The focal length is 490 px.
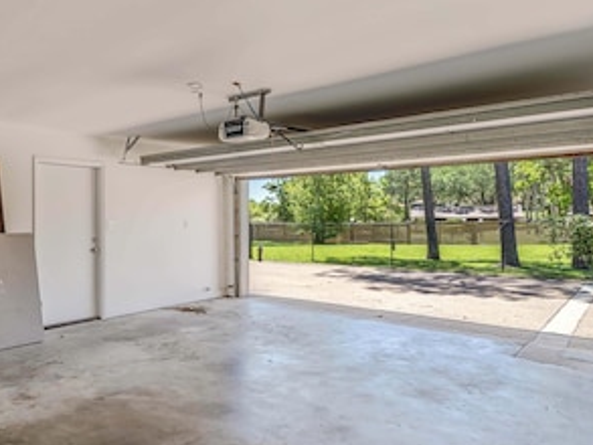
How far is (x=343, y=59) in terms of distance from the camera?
12.0ft

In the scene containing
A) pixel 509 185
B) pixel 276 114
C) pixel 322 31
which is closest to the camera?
pixel 322 31

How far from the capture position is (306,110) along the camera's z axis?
5.30m

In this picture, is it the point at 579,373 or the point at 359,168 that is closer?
the point at 579,373

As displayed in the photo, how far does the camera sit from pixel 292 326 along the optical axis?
6.28 meters

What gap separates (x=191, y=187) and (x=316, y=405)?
15.7 ft

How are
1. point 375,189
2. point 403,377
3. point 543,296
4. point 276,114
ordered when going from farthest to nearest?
point 375,189, point 543,296, point 276,114, point 403,377

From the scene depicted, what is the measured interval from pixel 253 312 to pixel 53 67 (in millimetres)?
4617

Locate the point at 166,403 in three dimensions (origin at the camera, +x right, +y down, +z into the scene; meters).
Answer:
(-0.97, 1.32, 3.49)

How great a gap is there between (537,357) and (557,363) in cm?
20

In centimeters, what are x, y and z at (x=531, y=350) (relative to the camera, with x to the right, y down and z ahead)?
(224, 129, 564)

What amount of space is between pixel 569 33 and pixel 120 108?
3608mm

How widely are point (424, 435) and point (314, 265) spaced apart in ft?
36.4

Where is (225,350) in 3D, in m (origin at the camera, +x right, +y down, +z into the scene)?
(-0.78, 1.31, 5.00)

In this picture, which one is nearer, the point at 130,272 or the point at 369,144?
the point at 369,144

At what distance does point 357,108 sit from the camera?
5.38 meters

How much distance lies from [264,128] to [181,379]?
233 centimetres

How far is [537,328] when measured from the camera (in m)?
6.77

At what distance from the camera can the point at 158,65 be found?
3484mm

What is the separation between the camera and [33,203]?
212 inches

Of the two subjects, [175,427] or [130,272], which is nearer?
[175,427]

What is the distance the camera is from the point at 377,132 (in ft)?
16.1

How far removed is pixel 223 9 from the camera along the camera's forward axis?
2.64m
